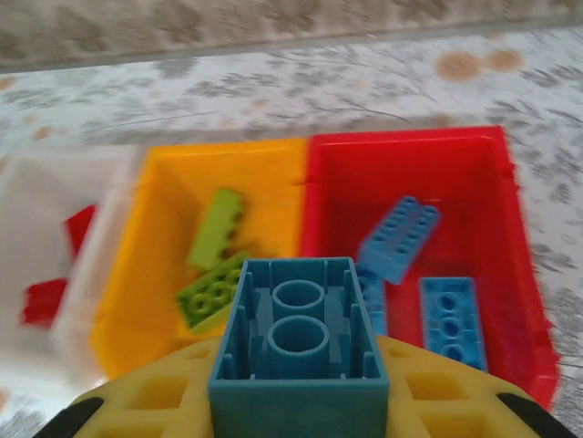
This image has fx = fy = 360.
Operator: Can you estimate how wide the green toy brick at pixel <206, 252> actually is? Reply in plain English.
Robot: Looks like 0.9 inches.
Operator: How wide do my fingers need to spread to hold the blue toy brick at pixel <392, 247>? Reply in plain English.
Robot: 1.3 inches
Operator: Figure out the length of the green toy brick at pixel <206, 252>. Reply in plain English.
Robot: My estimate is 2.6 inches.
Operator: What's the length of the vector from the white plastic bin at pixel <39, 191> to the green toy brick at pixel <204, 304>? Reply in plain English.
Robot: Straight line: 7.2 inches.
